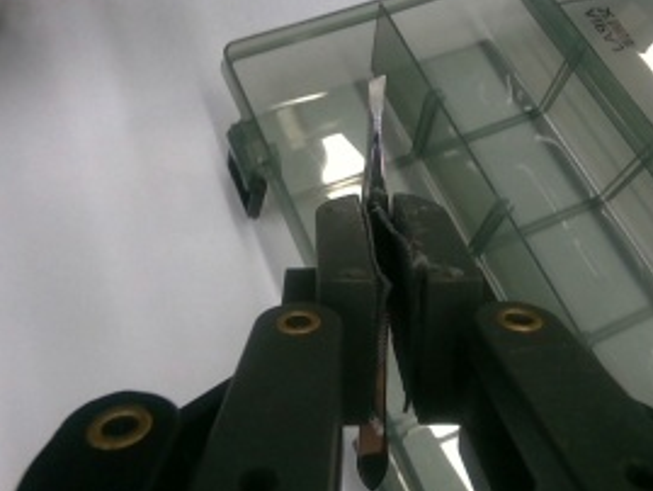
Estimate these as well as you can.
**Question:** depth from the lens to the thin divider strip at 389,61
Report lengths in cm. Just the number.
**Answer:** 22.0

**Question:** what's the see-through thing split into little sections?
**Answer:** a plastic compartment box

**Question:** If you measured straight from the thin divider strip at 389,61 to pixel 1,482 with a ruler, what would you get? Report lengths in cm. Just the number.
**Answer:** 21.0

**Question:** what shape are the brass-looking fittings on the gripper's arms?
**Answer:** they're round rings with a hole in the middle.

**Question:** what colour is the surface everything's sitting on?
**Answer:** it's a whitish, pale grey colour.

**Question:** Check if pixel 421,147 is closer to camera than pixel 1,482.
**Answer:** no

